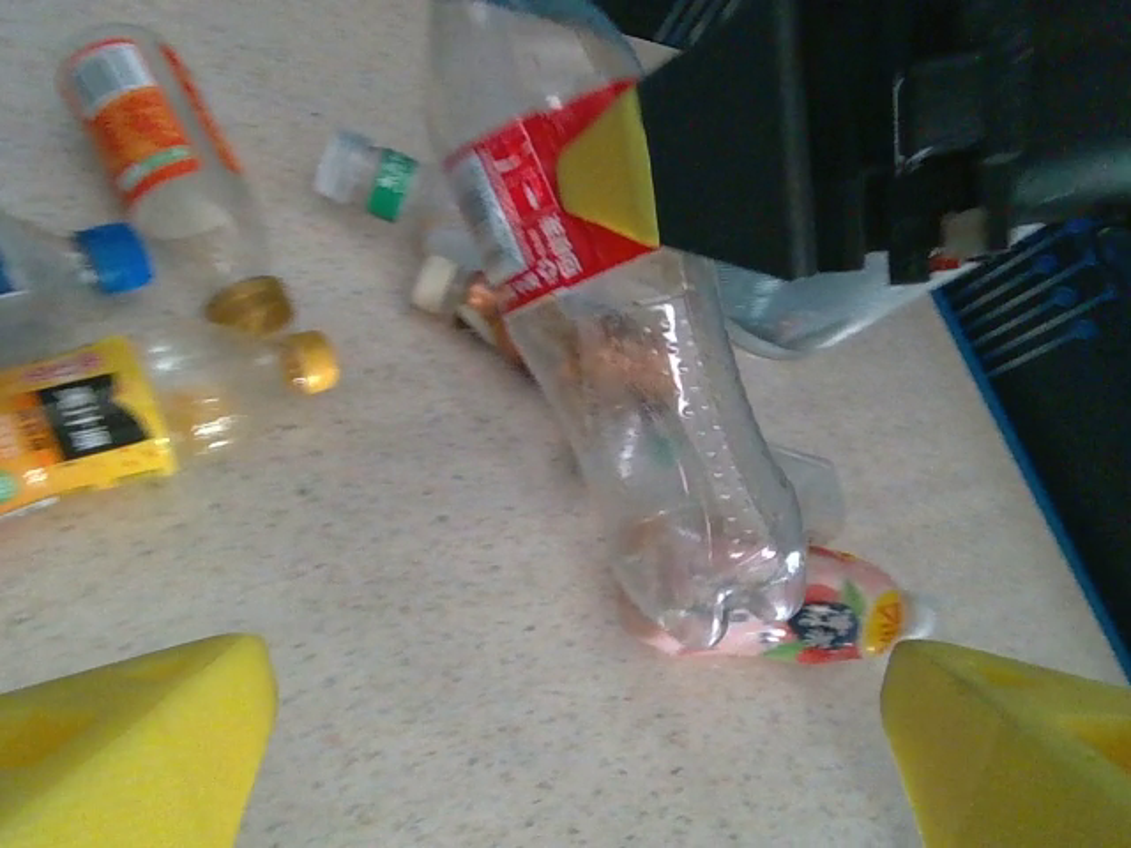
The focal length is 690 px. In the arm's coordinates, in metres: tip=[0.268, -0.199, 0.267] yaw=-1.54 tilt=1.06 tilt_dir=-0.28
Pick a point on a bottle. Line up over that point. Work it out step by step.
Bottle: pixel (626, 352)
Going straight down, the gripper lands at: (290, 758)
Offset right in the picture: about 0.042 m
Offset up in the picture: about 0.097 m
Picture right, in the arm's axes = (cos(yaw), sin(yaw)) = (cos(-1.54), sin(-1.54)) = (0.031, -1.000)
Picture up, in the arm's axes = (-sin(yaw), cos(yaw)) = (1.000, 0.031)
Move = offset right * picture right + offset up * picture up = 0.042 * (0.031, -1.000) + 0.097 * (1.000, 0.031) = (0.098, -0.039) m
Goal = tip + move = (0.268, -0.199) + (0.098, -0.039) = (0.366, -0.238) m
Length of the move = sqrt(0.098^2 + (-0.039)^2) = 0.105 m
Lined up before the move (within 0.02 m)? 0.105 >= 0.02, so no
